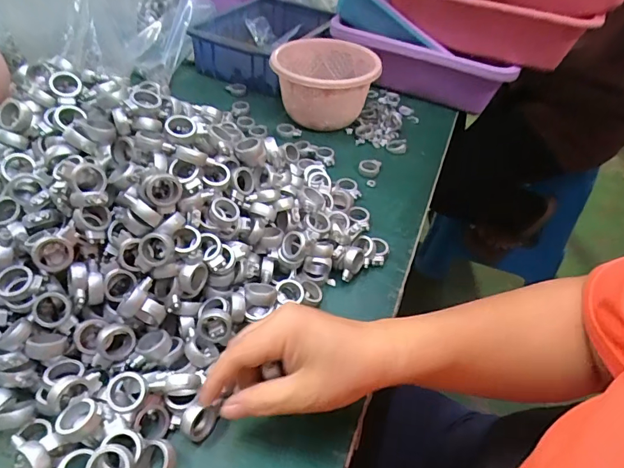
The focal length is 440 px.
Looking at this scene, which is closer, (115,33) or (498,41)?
(498,41)

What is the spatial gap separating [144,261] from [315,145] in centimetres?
30.5

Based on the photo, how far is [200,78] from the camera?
765 mm

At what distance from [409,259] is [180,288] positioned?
0.230 metres

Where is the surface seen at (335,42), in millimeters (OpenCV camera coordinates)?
(33, -270, 625)

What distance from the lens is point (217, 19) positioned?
2.628 feet

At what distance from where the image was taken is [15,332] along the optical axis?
1.053 feet

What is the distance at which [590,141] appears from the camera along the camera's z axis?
91.6 cm

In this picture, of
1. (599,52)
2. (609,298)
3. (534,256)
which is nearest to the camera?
(609,298)

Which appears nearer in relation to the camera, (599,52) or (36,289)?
(36,289)

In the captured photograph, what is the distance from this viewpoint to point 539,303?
32.1 centimetres

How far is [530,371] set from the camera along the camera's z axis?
0.305 metres

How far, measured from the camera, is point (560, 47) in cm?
52.8

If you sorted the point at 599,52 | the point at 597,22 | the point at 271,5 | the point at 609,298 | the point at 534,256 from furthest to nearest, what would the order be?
the point at 534,256, the point at 271,5, the point at 599,52, the point at 597,22, the point at 609,298

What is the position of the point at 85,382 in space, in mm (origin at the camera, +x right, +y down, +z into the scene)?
(-156, 102, 305)

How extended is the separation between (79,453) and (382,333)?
0.679ft

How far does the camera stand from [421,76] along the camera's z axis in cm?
65.4

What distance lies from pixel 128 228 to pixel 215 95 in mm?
452

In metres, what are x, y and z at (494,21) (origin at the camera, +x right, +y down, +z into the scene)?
(0.220, -0.257, 0.531)

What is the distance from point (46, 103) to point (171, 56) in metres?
0.414

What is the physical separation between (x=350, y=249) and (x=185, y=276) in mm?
158

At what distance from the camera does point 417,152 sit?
59.3 centimetres
